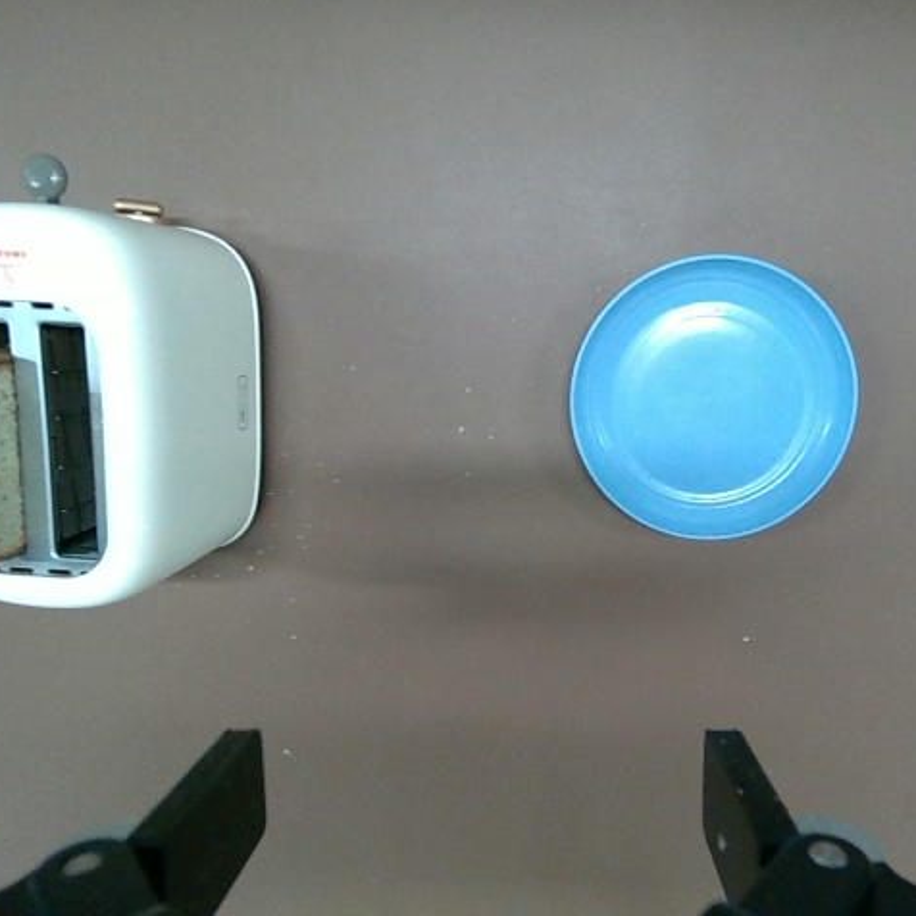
How far is it from the fingertips to the toaster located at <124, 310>?
a. 334 mm
b. 205 mm
c. 547 mm
d. 894 mm
=> a
Relative to the gripper's current aim, how far over and up or down is the plate located at <712, 385>?
a. 138 mm left, then 84 mm up
b. 138 mm left, then 84 mm down
c. 138 mm right, then 84 mm up
d. 138 mm right, then 84 mm down
=> c
Does the TCP fall short of the plate located at <712, 385> after 500 mm along its heading?
a. Yes
b. No
=> b
